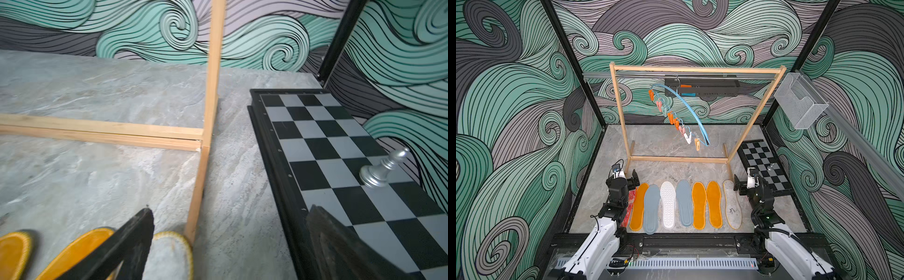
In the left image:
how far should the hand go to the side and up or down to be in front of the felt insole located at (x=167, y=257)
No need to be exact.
7 cm left, 9 cm down
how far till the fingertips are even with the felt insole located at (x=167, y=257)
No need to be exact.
~3 cm
